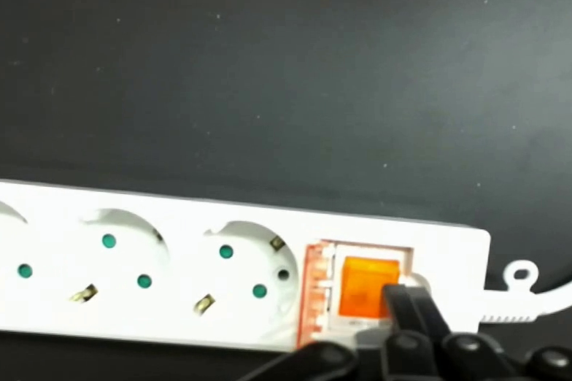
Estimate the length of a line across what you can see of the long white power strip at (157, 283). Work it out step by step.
True size: about 5.1 cm
Opposite edges: (152, 340), (166, 197)
Apparent size = sqrt((166 - 152)^2 + (340 - 197)^2) = 144 px
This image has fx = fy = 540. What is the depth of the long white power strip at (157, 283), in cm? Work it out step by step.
Depth = focal length * true size / apparent size = 540 * 5.1 / 144 = 19.1 cm
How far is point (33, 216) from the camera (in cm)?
18.4
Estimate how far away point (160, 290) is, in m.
0.192
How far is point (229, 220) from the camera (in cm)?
18.2
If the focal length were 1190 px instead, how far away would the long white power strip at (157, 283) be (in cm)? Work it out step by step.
Depth = focal length * true size / apparent size = 1190 * 5.1 / 144 = 42.1 cm
